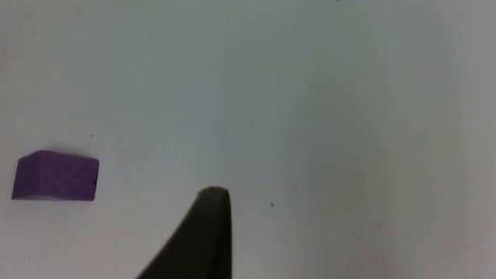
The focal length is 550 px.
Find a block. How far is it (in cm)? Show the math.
Position in the image: (55, 175)
Endpoints: (16, 174), (98, 176)
Size in the image = sqrt((98 - 16)^2 + (176 - 174)^2) = 82 px
Physical size ≈ 5.7 cm
Distance from the camera = focal length * physical size / size in the image = 550 * 5.7 / 82 = 38.2 cm
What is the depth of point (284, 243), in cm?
36.9
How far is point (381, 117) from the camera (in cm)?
40.0
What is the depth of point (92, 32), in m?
0.437
